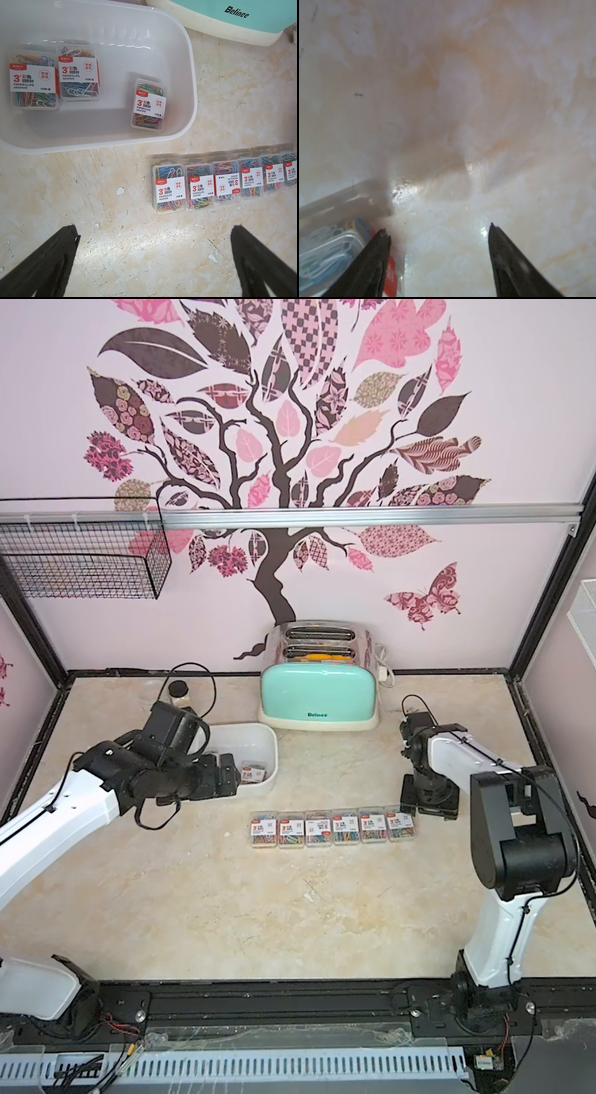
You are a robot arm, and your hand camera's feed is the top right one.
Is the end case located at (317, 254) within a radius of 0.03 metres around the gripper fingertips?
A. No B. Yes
A
